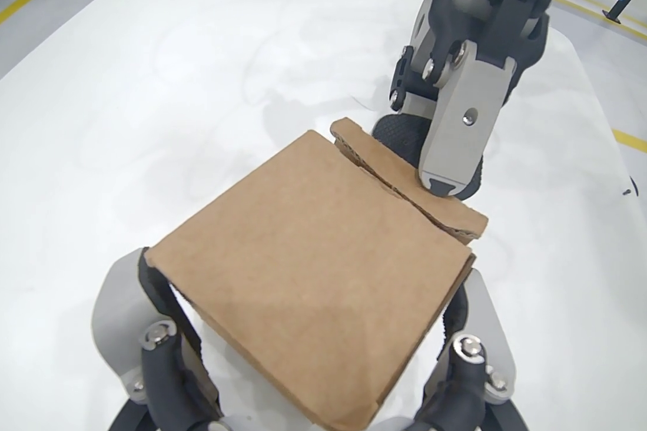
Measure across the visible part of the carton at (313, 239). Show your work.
True size ≈ 8.2 cm
Opposite edges: (245, 177), (421, 339)
Apparent size = √((421 - 245)² + (339 - 177)²) = 239 px
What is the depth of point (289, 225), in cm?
9.4
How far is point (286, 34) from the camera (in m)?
0.279
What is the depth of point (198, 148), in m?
0.203
